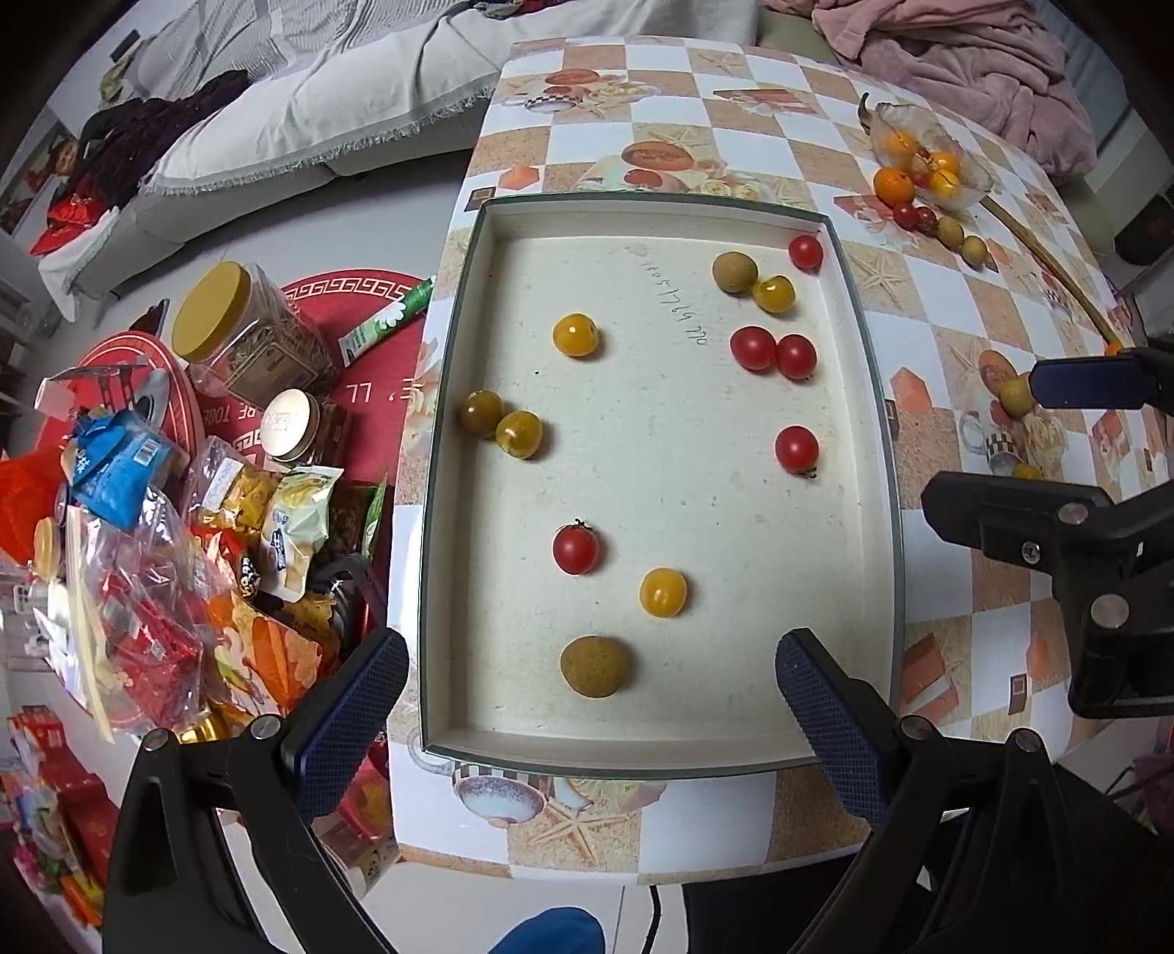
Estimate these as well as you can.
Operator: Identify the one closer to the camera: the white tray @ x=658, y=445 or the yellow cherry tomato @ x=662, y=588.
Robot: yellow cherry tomato
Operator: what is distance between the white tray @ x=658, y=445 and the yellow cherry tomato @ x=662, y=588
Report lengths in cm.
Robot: 7.0
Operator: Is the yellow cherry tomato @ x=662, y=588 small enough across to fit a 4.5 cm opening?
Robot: Yes
